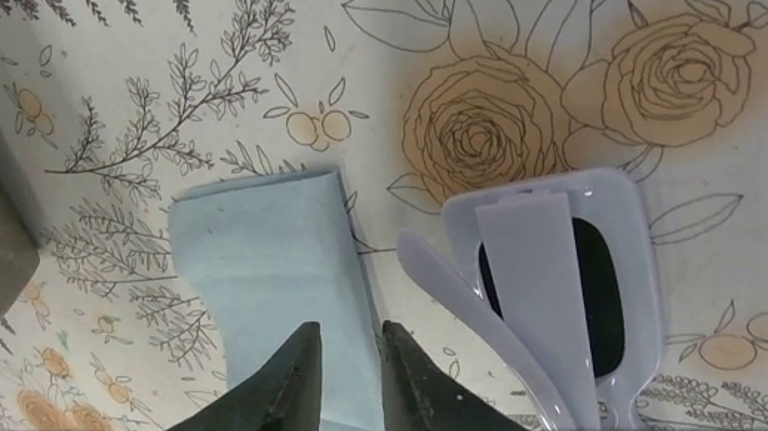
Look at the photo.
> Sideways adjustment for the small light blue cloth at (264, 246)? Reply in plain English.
Around 2.6 centimeters to the left.
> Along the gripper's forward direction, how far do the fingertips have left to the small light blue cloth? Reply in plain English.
About 3.8 centimeters along the axis.
